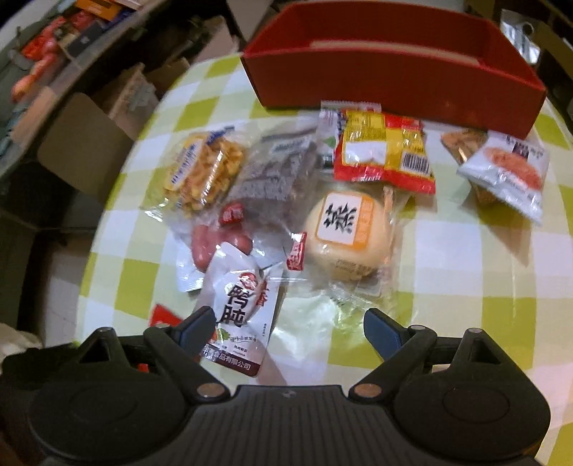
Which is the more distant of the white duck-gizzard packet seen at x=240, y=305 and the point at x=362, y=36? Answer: The point at x=362, y=36, it's more distant.
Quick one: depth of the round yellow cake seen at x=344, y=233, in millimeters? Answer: 155 mm or so.
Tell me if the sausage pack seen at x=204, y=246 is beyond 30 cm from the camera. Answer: Nope.
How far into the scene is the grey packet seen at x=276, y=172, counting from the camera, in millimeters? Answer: Roughly 192 mm from the viewpoint.
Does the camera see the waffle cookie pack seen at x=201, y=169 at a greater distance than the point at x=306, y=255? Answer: Yep.
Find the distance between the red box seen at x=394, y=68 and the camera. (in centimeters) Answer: The camera is 17 cm from the red box seen at x=394, y=68.
